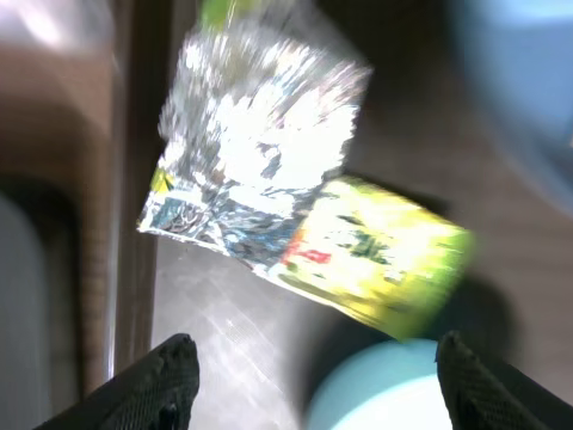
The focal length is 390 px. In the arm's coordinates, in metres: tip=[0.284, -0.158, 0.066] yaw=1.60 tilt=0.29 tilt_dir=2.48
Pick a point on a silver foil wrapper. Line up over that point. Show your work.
Silver foil wrapper: at (262, 108)
Going straight down, the gripper lands at: (282, 262)
Offset right in the image ≈ -0.007 m
Offset up in the image ≈ 0.060 m
Image right, in the arm's axes = (cos(yaw), sin(yaw)) = (cos(1.60), sin(1.60)) = (-0.029, 1.000)
Image up, in the arm's axes = (-sin(yaw), cos(yaw)) = (-1.000, -0.029)
Move = offset right * image right + offset up * image up = -0.007 * (-0.029, 1.000) + 0.060 * (-1.000, -0.029) = (-0.060, -0.009) m
New position = tip + move = (0.284, -0.158) + (-0.060, -0.009) = (0.224, -0.167) m
Length of the move = sqrt((-0.060)^2 + (-0.009)^2) = 0.061 m
Already lined up (within 0.02 m)? 0.061 >= 0.02, so no
